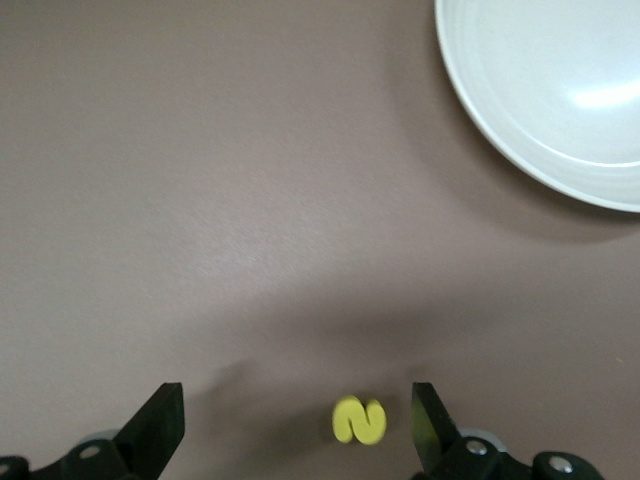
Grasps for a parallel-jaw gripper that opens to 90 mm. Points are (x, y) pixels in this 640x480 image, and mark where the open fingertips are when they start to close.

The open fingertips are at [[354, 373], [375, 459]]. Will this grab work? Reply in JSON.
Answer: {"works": true}

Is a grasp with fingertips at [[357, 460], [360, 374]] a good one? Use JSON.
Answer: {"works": true}

